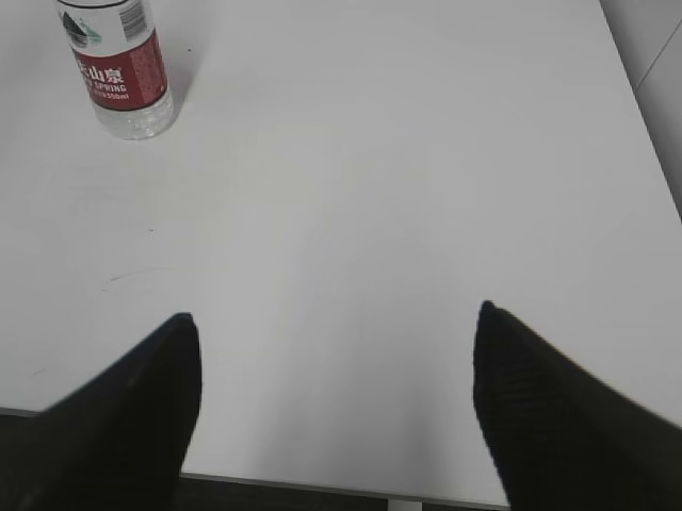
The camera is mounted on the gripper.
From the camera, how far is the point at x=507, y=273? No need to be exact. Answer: About 16 inches.
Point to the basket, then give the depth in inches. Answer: Not in frame.
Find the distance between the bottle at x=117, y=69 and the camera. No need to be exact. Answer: About 15 inches.
